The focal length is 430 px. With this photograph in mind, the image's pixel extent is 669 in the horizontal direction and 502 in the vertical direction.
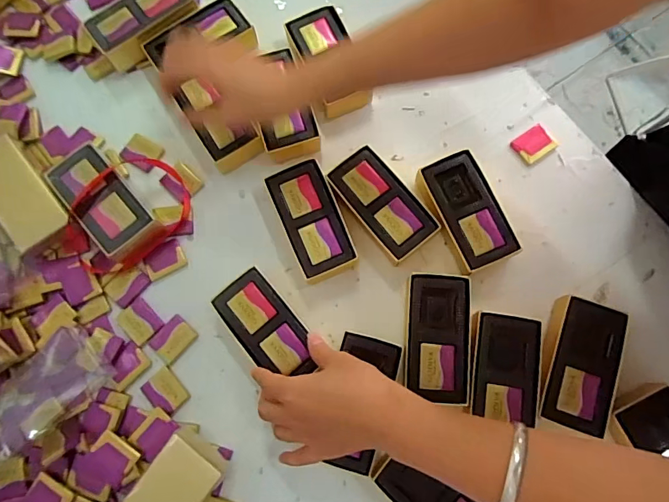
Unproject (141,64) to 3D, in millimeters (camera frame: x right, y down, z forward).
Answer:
(-223, -215, 490)

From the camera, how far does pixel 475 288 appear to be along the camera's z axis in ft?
1.390

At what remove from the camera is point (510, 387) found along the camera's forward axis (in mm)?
374

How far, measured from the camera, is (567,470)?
8.80 inches

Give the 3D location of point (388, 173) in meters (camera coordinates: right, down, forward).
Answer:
(0.054, -0.077, 0.426)

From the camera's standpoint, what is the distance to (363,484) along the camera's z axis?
1.269 feet

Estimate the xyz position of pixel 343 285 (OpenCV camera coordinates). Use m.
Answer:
(0.009, 0.035, 0.432)

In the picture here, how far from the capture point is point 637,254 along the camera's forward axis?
0.428 meters

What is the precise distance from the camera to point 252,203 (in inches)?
17.92

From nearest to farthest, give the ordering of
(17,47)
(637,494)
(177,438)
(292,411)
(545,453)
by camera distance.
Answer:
(637,494), (545,453), (292,411), (177,438), (17,47)

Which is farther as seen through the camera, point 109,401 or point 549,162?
point 549,162

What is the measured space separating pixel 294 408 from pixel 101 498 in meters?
0.211

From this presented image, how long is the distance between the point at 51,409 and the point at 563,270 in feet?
1.664

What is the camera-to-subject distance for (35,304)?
424 mm

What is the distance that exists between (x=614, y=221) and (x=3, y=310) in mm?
617

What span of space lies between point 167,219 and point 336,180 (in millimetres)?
181

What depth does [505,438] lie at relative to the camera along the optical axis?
10.30 inches

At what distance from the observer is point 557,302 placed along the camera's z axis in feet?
1.335

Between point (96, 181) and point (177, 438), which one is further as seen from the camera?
point (96, 181)

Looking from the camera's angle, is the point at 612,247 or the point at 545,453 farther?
the point at 612,247

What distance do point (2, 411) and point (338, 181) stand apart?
0.384 m

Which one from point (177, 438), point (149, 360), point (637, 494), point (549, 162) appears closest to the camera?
point (637, 494)
